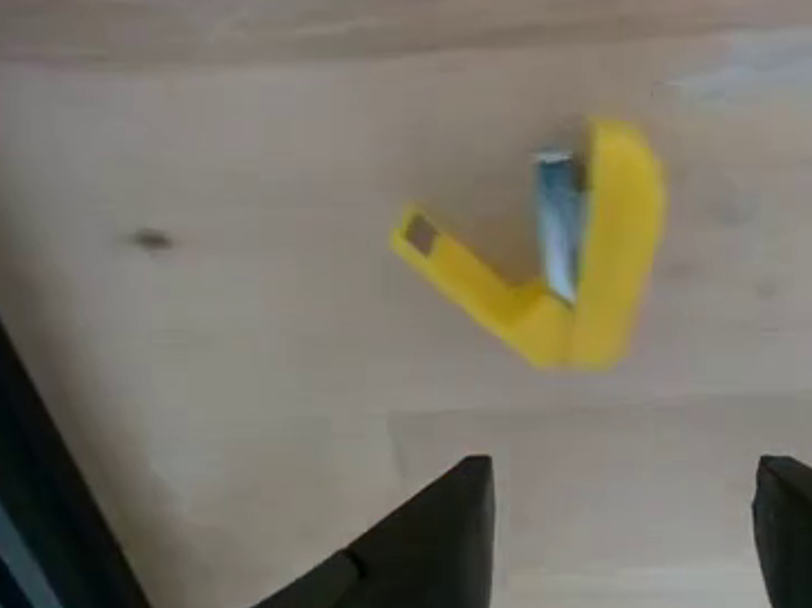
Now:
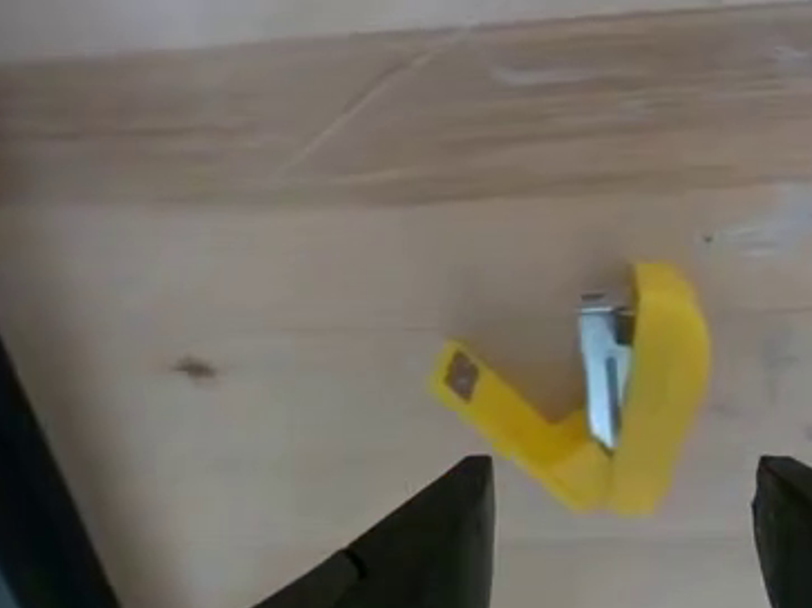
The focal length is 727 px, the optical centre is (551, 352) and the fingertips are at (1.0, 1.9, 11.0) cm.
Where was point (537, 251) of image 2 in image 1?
[490, 105]
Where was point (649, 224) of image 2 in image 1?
[602, 75]
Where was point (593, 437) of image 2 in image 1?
[552, 292]
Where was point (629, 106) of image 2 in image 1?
out of view
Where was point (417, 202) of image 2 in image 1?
[368, 56]
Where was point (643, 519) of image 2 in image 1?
[605, 374]
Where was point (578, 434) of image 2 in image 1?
[537, 291]
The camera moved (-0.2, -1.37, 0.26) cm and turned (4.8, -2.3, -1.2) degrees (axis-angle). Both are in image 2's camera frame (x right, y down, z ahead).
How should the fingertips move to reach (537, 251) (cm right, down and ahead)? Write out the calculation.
Match in image 1: (490, 105)
Lens distortion: small
Without the rotation = (490, 105) rotated by (-4.8, 2.3, 1.2) degrees = (525, 171)
Shift in y = 171 - 251 = -80 px
Pixels from centre = 171 - 352 = -181 px
Depth = (focal length * move down - pixels from centre * move ahead) / shift = (727 * (-1.37) - (-181) * 0.26) / (-80) = (-995.99 - (-47.06)) / (-80) = -948.93 / (-80) = 11.9 cm
Right of the camera = (x - centre x) * depth / focal length = (537 - 551) * 11.9 / 727 = -0.2 cm
Down from the camera = (y - centre y) * depth / focal length = (251 - 352) * 11.9 / 727 = -1.7 cm
From the fingertips = (right, down, depth) - fingertips = (-0.2, -1.7, 11.9) - (1.0, 1.9, 11.0) = (-1.2, -3.6, 0.9) cm
Is that point where the fingertips would close? no
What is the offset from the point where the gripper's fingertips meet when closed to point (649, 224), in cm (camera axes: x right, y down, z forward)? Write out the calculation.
Match in image 1: (602, 75)
Lens distortion: small
Without the rotation = (602, 75) rotated by (-4.8, 2.3, 1.2) degrees = (635, 143)
Shift in y = 143 - 224 = -81 px
Pixels from centre = 143 - 352 = -209 px
Depth = (focal length * move down - pixels from centre * move ahead) / shift = (727 * (-1.37) - (-209) * 0.26) / (-81) = (-995.99 - (-54.34)) / (-81) = -941.65 / (-81) = 11.6 cm
Right of the camera = (x - centre x) * depth / focal length = (649 - 551) * 11.6 / 727 = 1.6 cm
Down from the camera = (y - centre y) * depth / focal length = (224 - 352) * 11.6 / 727 = -2.0 cm
From the fingertips = (right, down, depth) - fingertips = (1.6, -2.0, 11.6) - (1.0, 1.9, 11.0) = (0.6, -3.9, 0.6) cm
Is that point where the fingertips would close? no
